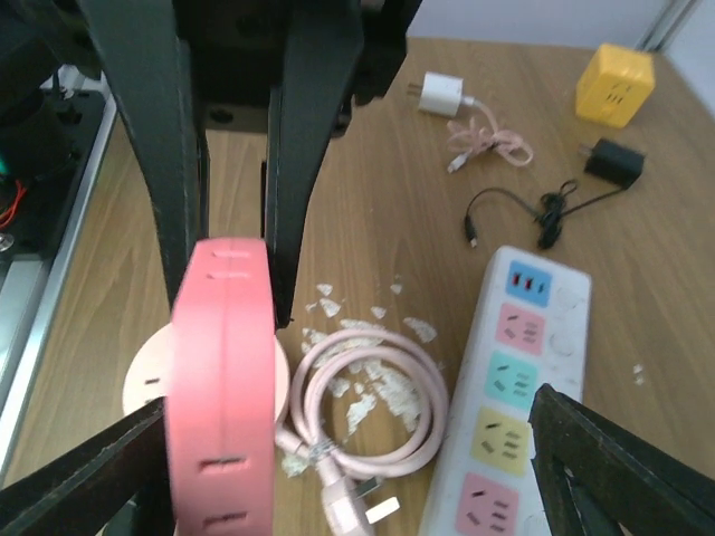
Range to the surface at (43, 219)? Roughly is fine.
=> 35 centimeters
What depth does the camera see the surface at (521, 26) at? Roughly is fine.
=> 61 centimeters
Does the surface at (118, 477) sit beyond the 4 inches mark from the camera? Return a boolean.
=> false
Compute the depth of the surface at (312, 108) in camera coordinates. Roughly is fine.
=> 11 centimeters
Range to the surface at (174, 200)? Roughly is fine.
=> 10 centimeters
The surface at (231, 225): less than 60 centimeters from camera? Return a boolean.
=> true
